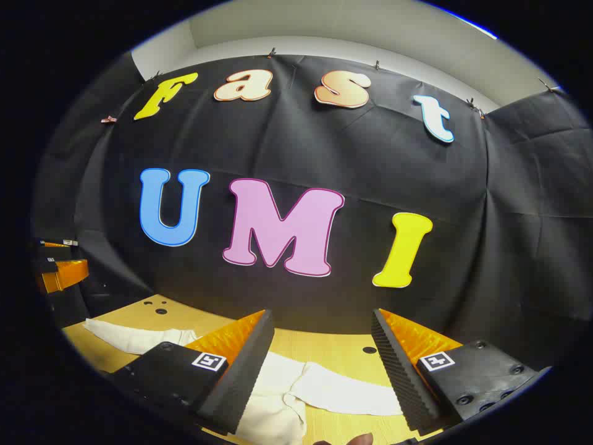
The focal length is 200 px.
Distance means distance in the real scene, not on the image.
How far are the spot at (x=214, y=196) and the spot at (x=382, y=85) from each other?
Approximately 802 mm.
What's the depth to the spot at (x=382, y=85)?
Approximately 563 mm.
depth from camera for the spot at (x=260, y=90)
Approximately 596 mm.
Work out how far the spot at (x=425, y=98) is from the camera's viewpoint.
Approximately 558 mm.
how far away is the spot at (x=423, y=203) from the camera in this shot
Approximately 595 mm.
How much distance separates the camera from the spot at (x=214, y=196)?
Approximately 612 mm.
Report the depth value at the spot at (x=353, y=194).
Approximately 603 mm.
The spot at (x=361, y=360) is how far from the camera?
Approximately 508 mm.
